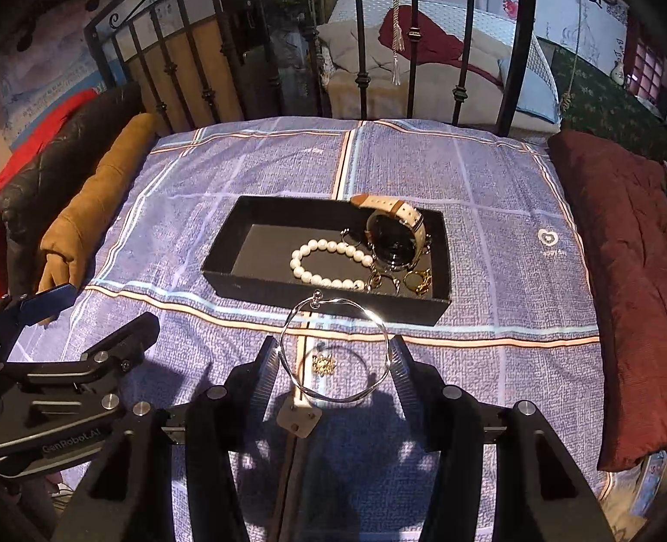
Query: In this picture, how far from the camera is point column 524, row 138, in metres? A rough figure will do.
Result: 0.82 m.
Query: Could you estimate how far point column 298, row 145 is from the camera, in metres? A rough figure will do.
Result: 0.36 m.
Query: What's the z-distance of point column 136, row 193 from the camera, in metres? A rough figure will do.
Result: 0.35 m.
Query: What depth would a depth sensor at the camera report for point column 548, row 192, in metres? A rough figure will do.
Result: 0.27 m.
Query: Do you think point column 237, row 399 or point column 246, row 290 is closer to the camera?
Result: Point column 237, row 399.
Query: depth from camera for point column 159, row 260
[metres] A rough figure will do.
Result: 0.25 m.
